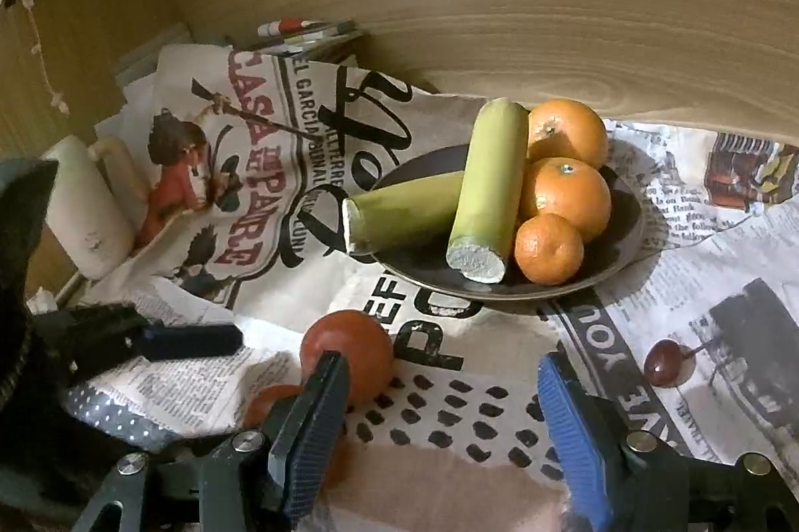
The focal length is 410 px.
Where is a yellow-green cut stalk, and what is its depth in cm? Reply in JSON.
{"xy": [484, 227], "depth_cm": 21.3}
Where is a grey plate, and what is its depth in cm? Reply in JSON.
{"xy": [614, 248], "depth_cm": 23.6}
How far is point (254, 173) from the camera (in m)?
0.353
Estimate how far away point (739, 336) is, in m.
0.187
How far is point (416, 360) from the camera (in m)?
0.217
